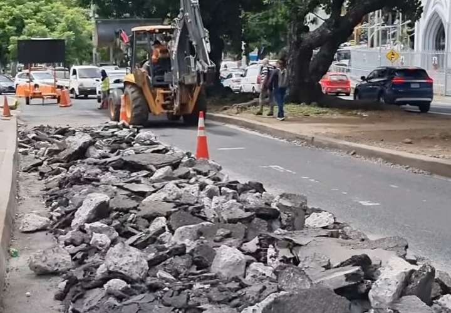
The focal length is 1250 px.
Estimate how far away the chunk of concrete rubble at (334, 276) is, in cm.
904.5
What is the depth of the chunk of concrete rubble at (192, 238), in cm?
1146.1
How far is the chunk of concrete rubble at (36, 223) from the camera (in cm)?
1357.4
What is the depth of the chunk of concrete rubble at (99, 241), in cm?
1145.8
